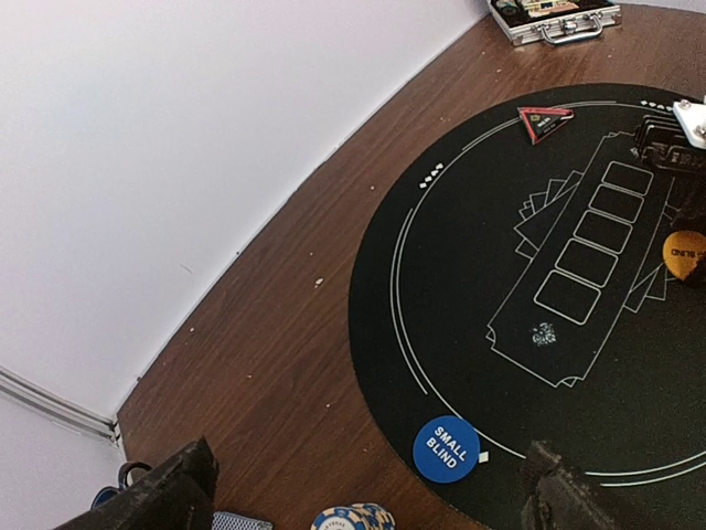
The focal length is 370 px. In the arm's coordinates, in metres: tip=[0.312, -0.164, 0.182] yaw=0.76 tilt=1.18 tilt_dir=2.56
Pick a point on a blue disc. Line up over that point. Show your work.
Blue disc: pixel (447, 444)
Going straight down, the gripper lands at: (485, 501)
Gap right in the image ≈ -0.022 m
Gap up in the image ≈ 0.044 m
Image right, in the arm's axes = (cos(yaw), sin(yaw)) = (cos(0.76), sin(0.76)) = (0.725, 0.689)
Image up, in the arm's axes = (-sin(yaw), cos(yaw)) = (-0.689, 0.725)
Move = gap right * image right + gap up * image up = -0.022 * (0.725, 0.689) + 0.044 * (-0.689, 0.725) = (-0.046, 0.017) m
New position = tip + move = (0.312, -0.164) + (-0.046, 0.017) = (0.266, -0.147) m
Length of the move = sqrt((-0.046)^2 + 0.017^2) = 0.049 m
Lined up already (within 0.02 m)? 0.049 >= 0.02, so no
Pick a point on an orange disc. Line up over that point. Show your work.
Orange disc: pixel (685, 247)
Going straight down, the gripper lands at: (485, 501)
Gap right in the image ≈ 0.201 m
Gap up in the image ≈ 0.142 m
Image right, in the arm's axes = (cos(yaw), sin(yaw)) = (cos(0.76), sin(0.76)) = (0.725, 0.689)
Image up, in the arm's axes = (-sin(yaw), cos(yaw)) = (-0.689, 0.725)
Move = gap right * image right + gap up * image up = 0.201 * (0.725, 0.689) + 0.142 * (-0.689, 0.725) = (0.048, 0.241) m
New position = tip + move = (0.312, -0.164) + (0.048, 0.241) = (0.360, 0.077) m
Length of the move = sqrt(0.048^2 + 0.241^2) = 0.246 m
Lined up already (within 0.02 m)? 0.246 >= 0.02, so no
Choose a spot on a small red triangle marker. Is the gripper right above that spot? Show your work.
Small red triangle marker: pixel (541, 120)
Going straight down, the gripper lands at: (485, 501)
Gap right in the image ≈ 0.144 m
Gap up in the image ≈ 0.355 m
Image right, in the arm's axes = (cos(yaw), sin(yaw)) = (cos(0.76), sin(0.76)) = (0.725, 0.689)
Image up, in the arm's axes = (-sin(yaw), cos(yaw)) = (-0.689, 0.725)
Move = gap right * image right + gap up * image up = 0.144 * (0.725, 0.689) + 0.355 * (-0.689, 0.725) = (-0.140, 0.357) m
New position = tip + move = (0.312, -0.164) + (-0.140, 0.357) = (0.172, 0.193) m
Length of the move = sqrt((-0.140)^2 + 0.357^2) = 0.383 m
Lined up (within 0.02 m)? 0.383 >= 0.02, so no
